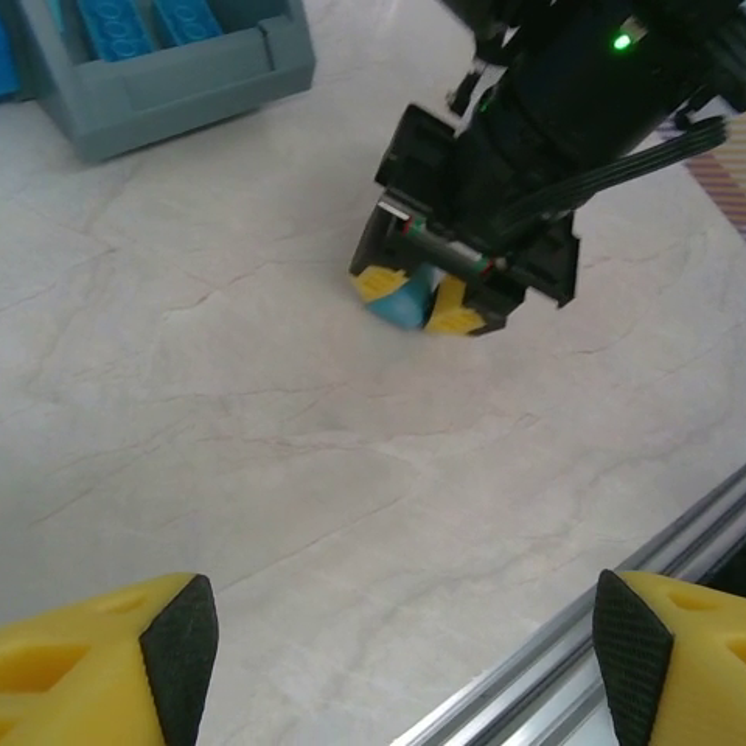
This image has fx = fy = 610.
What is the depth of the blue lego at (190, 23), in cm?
37.5
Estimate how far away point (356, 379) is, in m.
0.338
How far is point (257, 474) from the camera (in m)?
0.297
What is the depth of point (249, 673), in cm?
25.8
